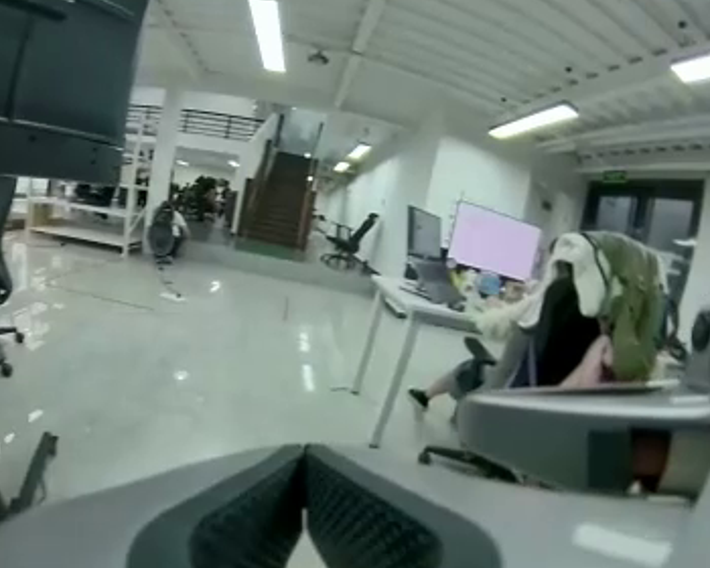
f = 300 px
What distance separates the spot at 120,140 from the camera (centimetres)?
58.5 centimetres.
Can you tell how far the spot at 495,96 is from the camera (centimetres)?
315.8 centimetres.
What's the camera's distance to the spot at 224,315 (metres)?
2.464 metres.
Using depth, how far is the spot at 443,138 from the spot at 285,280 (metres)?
2.815 metres.
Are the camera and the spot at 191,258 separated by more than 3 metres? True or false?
True.
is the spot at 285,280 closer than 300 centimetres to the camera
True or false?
False.
